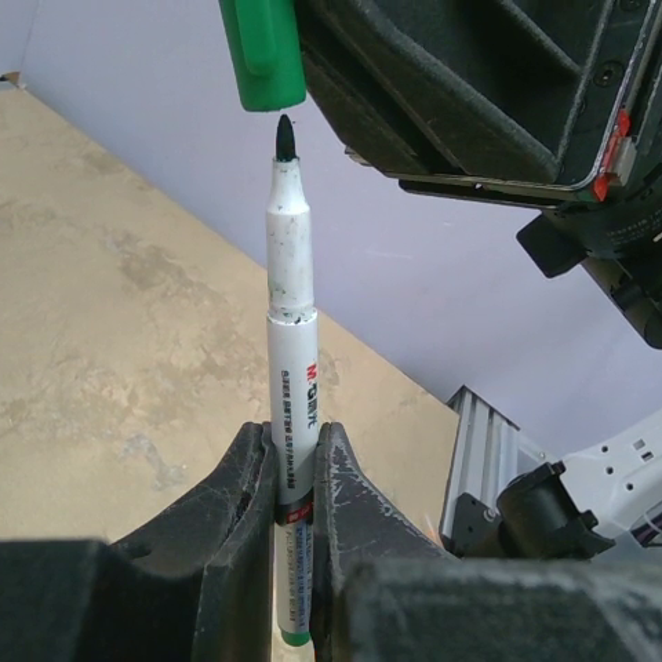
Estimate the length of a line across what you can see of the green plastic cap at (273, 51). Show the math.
Real size ≈ 1.0 cm
Edge pixels: (231, 58), (298, 48)
Apparent size = √((298 − 231)² + (58 − 48)²) = 68 px
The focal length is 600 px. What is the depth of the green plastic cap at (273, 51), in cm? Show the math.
Distance = focal length × real size ÷ apparent size = 600 × 1.0 ÷ 68 = 8.8 cm
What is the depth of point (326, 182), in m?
0.729
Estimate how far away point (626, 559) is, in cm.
74.6
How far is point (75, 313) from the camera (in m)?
0.533
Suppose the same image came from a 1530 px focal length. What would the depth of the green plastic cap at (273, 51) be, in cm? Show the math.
Distance = focal length × real size ÷ apparent size = 1530 × 1.0 ÷ 68 = 22.5 cm
